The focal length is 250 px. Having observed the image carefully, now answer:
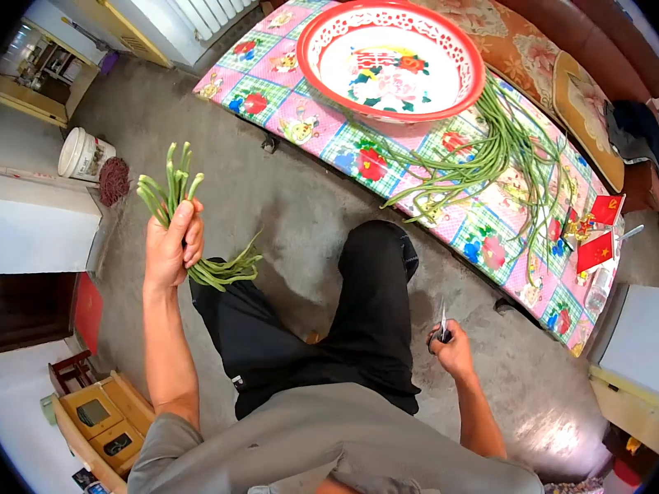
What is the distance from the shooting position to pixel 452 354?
43.2 centimetres

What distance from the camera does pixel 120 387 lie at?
97.8cm

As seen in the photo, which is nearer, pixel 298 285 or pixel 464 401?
pixel 464 401

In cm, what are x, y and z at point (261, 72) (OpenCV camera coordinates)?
(-16.3, -41.3, 48.2)

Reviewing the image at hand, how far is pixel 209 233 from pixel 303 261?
452 millimetres

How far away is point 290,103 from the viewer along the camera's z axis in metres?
0.471

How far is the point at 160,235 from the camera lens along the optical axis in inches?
10.69

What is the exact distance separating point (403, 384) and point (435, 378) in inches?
23.65

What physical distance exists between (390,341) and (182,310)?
97.6cm

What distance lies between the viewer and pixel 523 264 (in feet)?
1.349

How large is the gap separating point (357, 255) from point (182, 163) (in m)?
0.340

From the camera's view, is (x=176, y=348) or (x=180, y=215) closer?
(x=180, y=215)

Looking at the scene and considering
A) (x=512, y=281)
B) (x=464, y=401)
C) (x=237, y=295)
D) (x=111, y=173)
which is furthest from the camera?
(x=111, y=173)

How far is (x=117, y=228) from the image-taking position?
1064mm

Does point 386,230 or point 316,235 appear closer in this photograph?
point 386,230

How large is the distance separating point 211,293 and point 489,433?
653 millimetres

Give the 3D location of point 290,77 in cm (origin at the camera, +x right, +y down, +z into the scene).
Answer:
(-8.9, -38.2, 47.4)

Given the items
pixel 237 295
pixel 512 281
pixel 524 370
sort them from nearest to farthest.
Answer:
pixel 512 281 < pixel 237 295 < pixel 524 370

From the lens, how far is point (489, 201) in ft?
1.391

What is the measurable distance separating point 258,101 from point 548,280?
0.759 metres

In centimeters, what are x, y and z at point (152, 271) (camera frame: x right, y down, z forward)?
(-23.2, 3.2, 27.2)

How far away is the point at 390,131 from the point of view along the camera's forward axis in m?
0.444

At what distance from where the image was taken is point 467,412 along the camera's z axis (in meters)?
0.360
